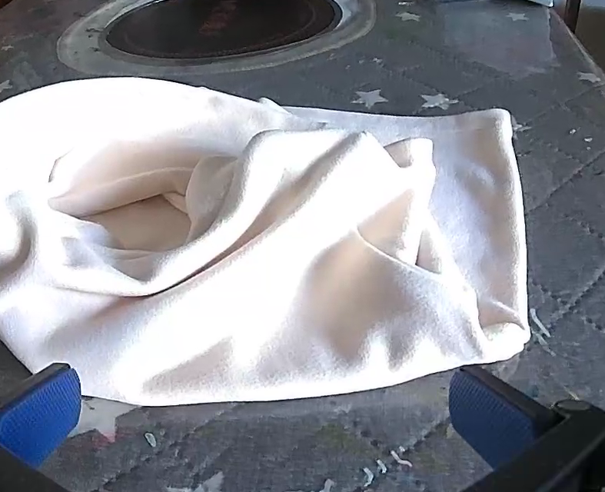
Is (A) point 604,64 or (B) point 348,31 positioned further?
(A) point 604,64

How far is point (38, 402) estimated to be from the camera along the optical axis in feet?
0.331

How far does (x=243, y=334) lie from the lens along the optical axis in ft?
0.683

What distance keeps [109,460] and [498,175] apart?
0.744 feet

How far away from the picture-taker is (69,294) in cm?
19.5

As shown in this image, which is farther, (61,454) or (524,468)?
(61,454)

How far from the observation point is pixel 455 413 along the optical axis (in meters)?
0.121

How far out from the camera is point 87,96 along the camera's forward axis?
0.266m

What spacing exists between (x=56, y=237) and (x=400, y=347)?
131mm

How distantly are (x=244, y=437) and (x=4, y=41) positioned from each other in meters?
0.537

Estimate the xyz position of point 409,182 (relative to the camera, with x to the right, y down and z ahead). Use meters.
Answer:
(0.045, -0.027, 0.238)

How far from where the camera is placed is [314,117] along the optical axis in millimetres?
334

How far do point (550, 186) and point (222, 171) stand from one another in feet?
0.598

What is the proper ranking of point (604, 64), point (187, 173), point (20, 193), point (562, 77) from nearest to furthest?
point (20, 193)
point (187, 173)
point (562, 77)
point (604, 64)

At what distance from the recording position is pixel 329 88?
0.386 m

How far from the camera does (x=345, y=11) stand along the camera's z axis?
51.6 centimetres

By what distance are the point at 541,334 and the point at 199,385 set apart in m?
0.138

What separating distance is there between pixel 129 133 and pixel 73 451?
163mm

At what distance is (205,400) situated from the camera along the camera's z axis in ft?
0.648

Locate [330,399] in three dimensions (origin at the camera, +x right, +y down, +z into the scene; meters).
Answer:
(0.010, 0.056, 0.203)

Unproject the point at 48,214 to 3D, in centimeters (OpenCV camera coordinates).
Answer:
(-9.7, -1.2, 20.3)

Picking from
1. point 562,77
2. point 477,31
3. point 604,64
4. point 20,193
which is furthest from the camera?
point 604,64

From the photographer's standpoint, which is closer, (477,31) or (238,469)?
(238,469)
